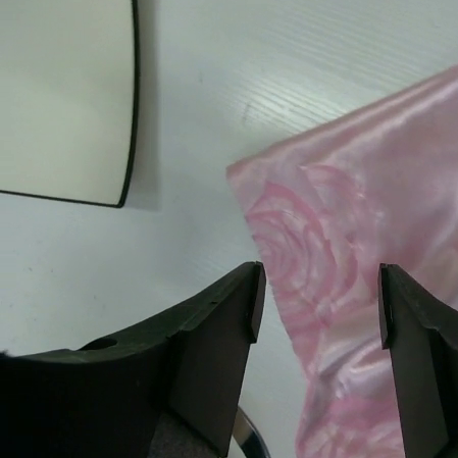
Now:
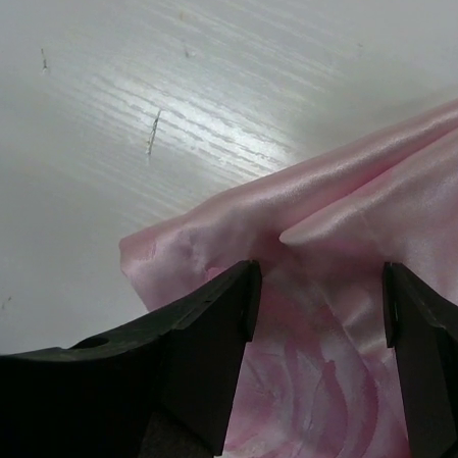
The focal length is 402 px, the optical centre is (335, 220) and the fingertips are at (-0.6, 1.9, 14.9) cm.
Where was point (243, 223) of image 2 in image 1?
[284, 159]
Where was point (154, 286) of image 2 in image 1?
[241, 188]
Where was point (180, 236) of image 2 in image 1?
[254, 164]
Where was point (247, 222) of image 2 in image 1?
[286, 158]
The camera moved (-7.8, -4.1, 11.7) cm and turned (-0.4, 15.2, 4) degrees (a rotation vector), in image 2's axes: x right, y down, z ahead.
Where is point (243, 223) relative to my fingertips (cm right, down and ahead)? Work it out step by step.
Same point in image 1: (284, 159)
Lens distortion: small
With the camera's turn undone = (284, 159) rotated by (0.4, -15.2, -4) degrees = (164, 159)
Parallax in x = 164 - 243 = -79 px
Pixels from centre = 164 - 335 = -171 px
Depth = (focal length * move right - pixels from centre * move ahead) / parallax = (402 * (-7.8) - (-171) * 11.7) / (-79) = (-3135.6 - (-2000.7)) / (-79) = -1134.9 / (-79) = 14.4 cm
Right of the camera = (x - centre x) * depth / focal length = (243 - 335) * 14.4 / 402 = -3.3 cm
Down from the camera = (y - centre y) * depth / focal length = (223 - 220) * 14.4 / 402 = 0.1 cm
Offset = (right, down, depth) - fingertips = (-3.3, 0.1, 14.4) - (-0.6, 1.9, 14.9) = (-2.7, -1.8, -0.5) cm
Would closing now pinch that exact spot? maybe
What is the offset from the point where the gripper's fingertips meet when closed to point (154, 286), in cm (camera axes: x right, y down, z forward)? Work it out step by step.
Same point in image 1: (241, 188)
Lens distortion: small
With the camera's turn undone = (241, 188) rotated by (0.4, -15.2, -4) degrees = (116, 193)
Parallax in y = 193 - 286 = -93 px
Pixels from centre = 193 - 220 = -27 px
Depth = (focal length * move down - pixels from centre * move ahead) / parallax = (402 * (-4.1) - (-27) * 11.7) / (-93) = (-1648.2 - (-315.9)) / (-93) = -1332.3 / (-93) = 14.3 cm
Right of the camera = (x - centre x) * depth / focal length = (154 - 335) * 14.3 / 402 = -6.4 cm
Down from the camera = (y - centre y) * depth / focal length = (286 - 220) * 14.3 / 402 = 2.3 cm
Offset = (right, down, depth) - fingertips = (-6.4, 2.3, 14.3) - (-0.6, 1.9, 14.9) = (-5.8, 0.4, -0.6) cm
Would closing now pinch that exact spot? no
